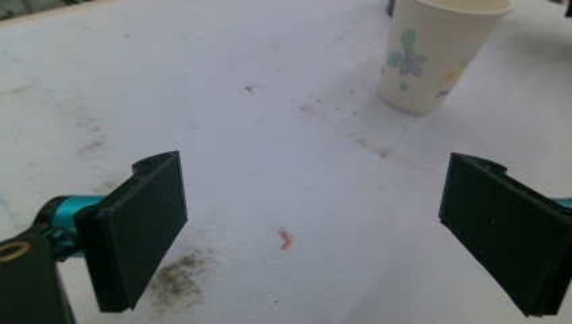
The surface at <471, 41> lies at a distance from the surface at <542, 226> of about 16.9 cm.
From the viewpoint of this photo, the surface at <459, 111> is 23.9 cm away.
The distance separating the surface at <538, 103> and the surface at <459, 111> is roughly 8.1 cm.
